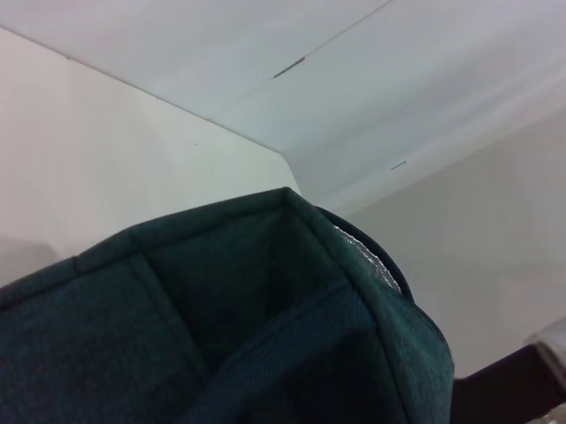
What's the range from the camera to point <340, 191>? Use centimetres.
126.9 cm.

Work out how far point <325, 175> is from the camera's viewpoint. Use centimetres.
110.2 cm.

how far away is point <97, 21> from the camera in this shot
Use centimetres.
43.3 cm.

300 cm: is point <450, 234> farther than that from the camera? Reply YES or NO.
NO.

Please tell me the depth of point <25, 65> as seen from the camera. Use centimetres.
41.4 cm.

